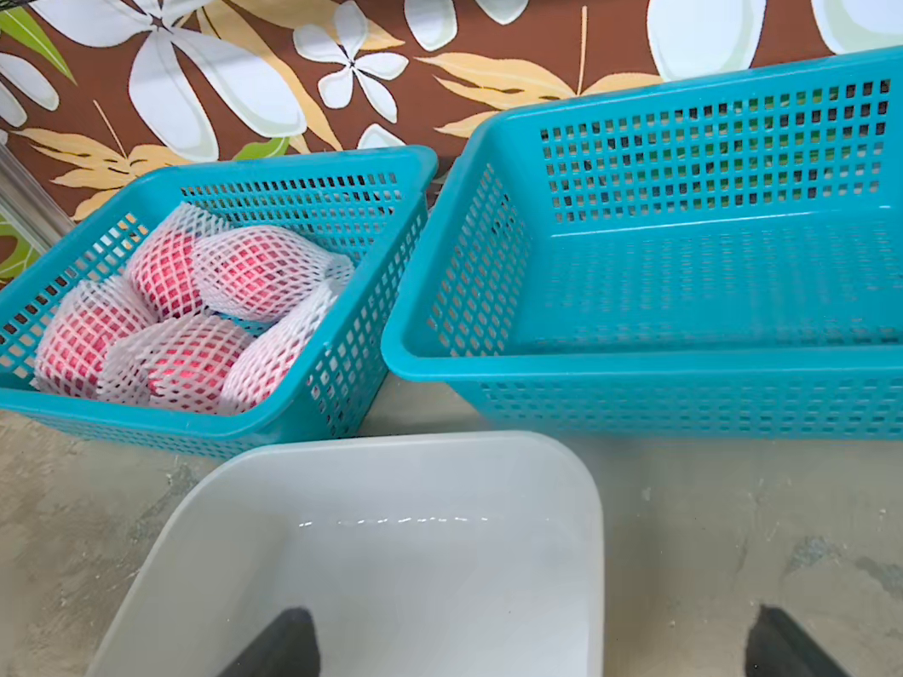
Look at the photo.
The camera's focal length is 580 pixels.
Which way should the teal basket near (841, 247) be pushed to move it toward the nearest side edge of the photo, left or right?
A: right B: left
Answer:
A
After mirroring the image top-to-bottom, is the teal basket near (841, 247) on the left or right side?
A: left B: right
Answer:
B
